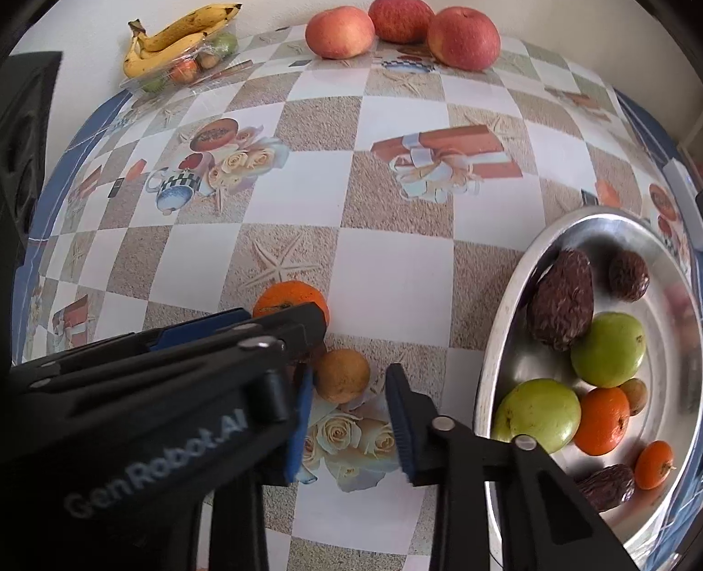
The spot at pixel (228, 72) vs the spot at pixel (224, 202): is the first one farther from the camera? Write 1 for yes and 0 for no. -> 1
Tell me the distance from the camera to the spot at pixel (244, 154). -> 18.3 centimeters or so.
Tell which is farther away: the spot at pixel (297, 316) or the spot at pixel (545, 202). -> Farther: the spot at pixel (545, 202)
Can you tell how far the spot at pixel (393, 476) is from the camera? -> 11.2 centimeters, roughly.
